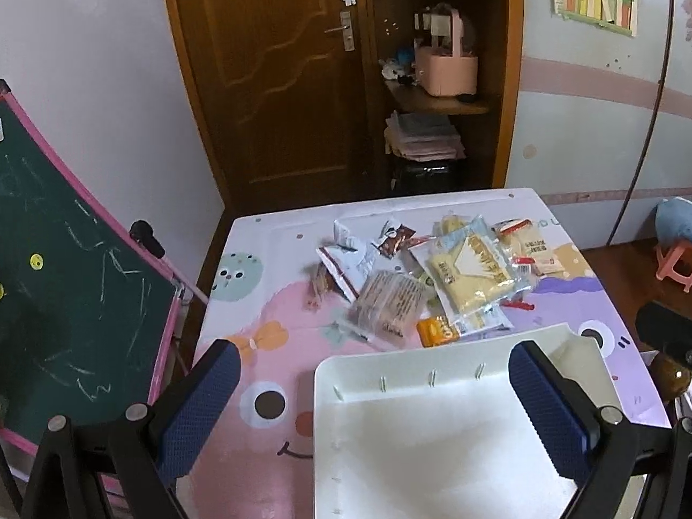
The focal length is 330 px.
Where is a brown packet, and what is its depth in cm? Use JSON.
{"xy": [388, 302], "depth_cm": 43.1}
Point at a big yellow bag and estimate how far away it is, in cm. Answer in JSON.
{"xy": [471, 271], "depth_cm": 45.1}
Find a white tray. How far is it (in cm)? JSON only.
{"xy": [426, 457], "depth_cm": 31.5}
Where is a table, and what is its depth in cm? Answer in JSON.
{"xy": [636, 359], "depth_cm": 35.3}
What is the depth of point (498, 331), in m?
0.429
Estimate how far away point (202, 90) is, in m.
1.318
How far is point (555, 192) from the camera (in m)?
1.151
